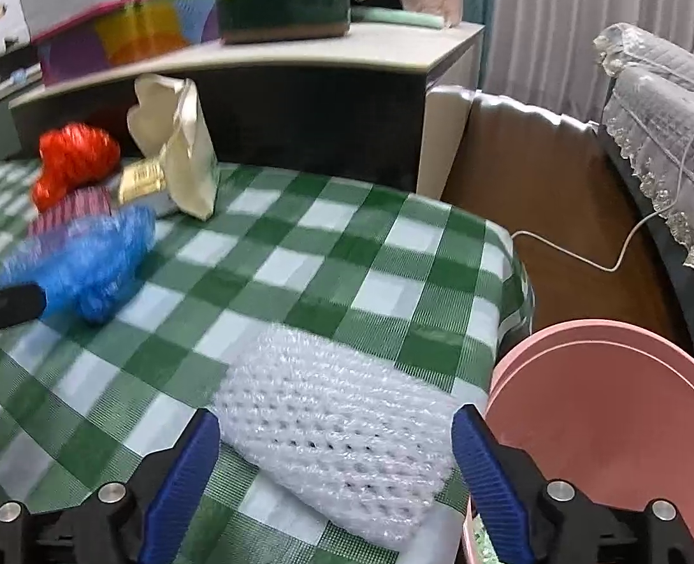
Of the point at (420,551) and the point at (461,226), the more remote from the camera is the point at (461,226).
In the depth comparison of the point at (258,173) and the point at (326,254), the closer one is the point at (326,254).
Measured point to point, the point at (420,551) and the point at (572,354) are 19.5 cm apart.
